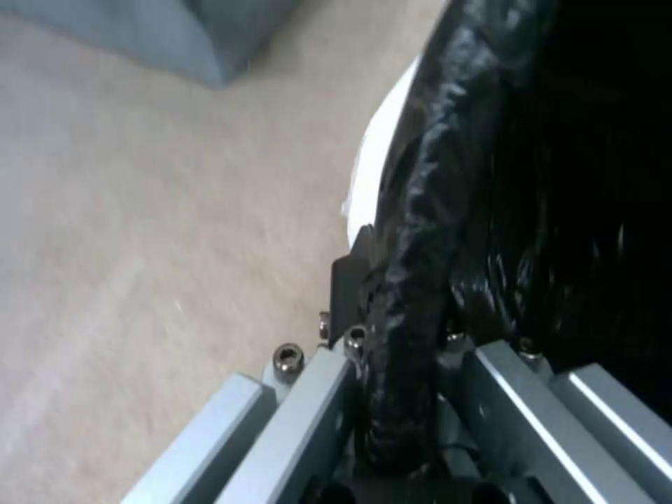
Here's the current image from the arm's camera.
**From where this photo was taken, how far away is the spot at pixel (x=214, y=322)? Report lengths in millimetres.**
About 502 millimetres.

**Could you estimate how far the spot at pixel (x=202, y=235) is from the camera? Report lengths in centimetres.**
About 57.4 centimetres.

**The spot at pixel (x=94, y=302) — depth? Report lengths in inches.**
About 20.8 inches.

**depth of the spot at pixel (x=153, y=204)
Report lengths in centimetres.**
About 61.0 centimetres.

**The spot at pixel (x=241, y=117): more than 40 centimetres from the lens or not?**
Yes.

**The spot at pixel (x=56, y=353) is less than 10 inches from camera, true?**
No.

